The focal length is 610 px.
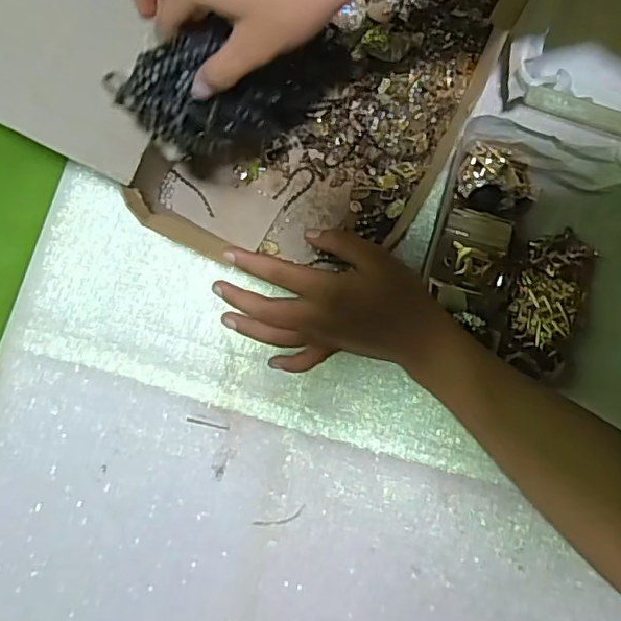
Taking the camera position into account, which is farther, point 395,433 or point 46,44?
point 395,433

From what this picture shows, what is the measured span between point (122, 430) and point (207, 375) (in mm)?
83

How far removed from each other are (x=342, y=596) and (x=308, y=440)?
12.0 centimetres

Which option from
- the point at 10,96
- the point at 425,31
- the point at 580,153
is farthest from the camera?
the point at 425,31

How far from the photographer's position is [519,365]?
0.450 metres

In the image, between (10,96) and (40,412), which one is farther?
(40,412)

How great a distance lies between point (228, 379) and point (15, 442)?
18.7 centimetres

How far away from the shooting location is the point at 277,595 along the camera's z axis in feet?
1.777

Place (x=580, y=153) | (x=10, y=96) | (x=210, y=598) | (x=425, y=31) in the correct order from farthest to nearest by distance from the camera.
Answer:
(x=210, y=598), (x=425, y=31), (x=580, y=153), (x=10, y=96)

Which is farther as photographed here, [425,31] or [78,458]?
[78,458]

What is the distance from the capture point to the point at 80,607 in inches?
22.10

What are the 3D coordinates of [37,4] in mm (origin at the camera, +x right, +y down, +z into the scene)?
(-172, -194, 366)

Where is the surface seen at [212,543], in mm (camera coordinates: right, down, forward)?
(-76, 180, 546)

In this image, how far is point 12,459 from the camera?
0.568 metres

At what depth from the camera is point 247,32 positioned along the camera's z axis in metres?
0.299

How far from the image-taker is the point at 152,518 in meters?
0.553

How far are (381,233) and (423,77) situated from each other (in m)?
0.139

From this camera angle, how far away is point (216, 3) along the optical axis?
0.294m

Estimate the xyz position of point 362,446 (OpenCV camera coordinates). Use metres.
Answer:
(0.046, 0.106, 0.534)

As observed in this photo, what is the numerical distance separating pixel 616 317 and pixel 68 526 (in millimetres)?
483

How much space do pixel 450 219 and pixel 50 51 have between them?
0.308 metres

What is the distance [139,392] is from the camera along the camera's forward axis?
21.95 inches

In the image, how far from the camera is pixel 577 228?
1.664 feet
